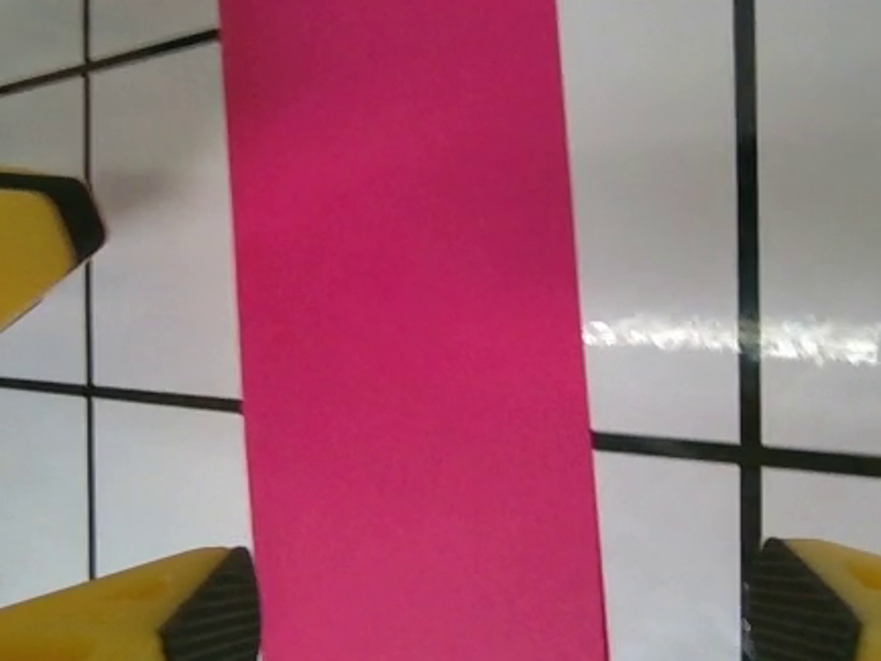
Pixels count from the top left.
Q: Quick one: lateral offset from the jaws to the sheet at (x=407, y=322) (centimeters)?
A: Left by 2.0 cm
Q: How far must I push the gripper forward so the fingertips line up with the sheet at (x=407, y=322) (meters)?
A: 0.092 m
